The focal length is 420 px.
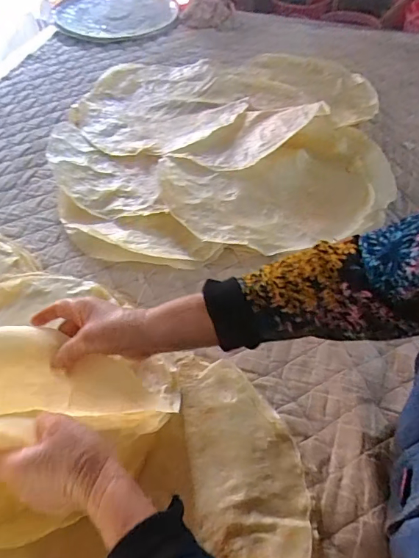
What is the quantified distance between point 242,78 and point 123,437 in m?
0.86

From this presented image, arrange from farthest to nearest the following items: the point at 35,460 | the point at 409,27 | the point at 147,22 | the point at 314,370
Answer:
the point at 409,27, the point at 147,22, the point at 314,370, the point at 35,460

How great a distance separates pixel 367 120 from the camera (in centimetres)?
84.1

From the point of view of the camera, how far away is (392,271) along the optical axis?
354mm

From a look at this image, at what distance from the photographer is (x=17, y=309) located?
585 millimetres

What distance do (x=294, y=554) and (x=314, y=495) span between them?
0.06 metres

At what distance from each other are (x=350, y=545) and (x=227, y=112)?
749 mm

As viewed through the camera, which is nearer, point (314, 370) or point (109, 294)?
point (314, 370)

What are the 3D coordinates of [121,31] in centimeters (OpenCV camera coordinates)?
(-24.3, -68.5, 113.5)

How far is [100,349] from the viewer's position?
413mm

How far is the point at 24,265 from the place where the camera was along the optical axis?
64.1 centimetres

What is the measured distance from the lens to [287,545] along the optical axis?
16.65 inches

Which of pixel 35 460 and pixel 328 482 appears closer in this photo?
pixel 35 460

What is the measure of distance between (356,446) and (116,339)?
286 millimetres

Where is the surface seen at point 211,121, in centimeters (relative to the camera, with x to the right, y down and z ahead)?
(0.3, -32.1, 84.8)

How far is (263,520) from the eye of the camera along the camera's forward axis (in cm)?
44.0

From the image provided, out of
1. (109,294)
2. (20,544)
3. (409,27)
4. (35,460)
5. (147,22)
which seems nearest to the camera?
(35,460)

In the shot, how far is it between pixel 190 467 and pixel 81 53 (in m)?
1.01

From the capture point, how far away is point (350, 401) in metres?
0.50

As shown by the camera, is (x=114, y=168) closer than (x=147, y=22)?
Yes

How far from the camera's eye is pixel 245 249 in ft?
2.13

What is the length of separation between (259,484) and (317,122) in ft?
2.12

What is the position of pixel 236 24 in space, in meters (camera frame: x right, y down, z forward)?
(0.073, -0.705, 1.153)
